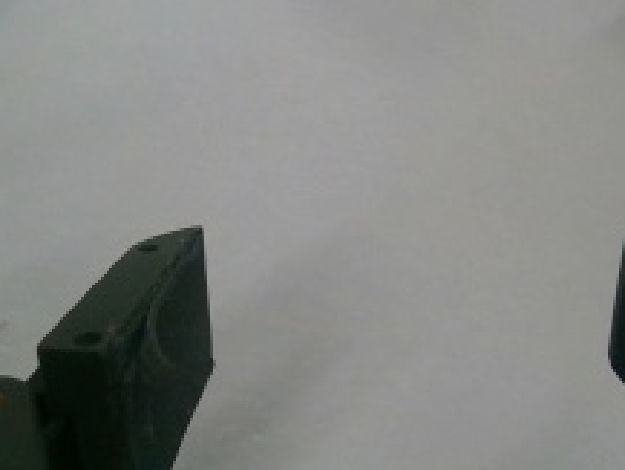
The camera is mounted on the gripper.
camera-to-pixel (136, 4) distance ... 21.1 cm.
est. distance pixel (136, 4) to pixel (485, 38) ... 14.1 cm.
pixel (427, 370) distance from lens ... 16.8 cm.
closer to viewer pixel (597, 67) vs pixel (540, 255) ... Pixel (540, 255).
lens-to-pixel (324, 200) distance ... 19.0 cm.
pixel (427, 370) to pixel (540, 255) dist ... 6.6 cm.
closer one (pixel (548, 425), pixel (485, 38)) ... Pixel (548, 425).
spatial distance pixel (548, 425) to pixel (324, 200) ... 9.2 cm.
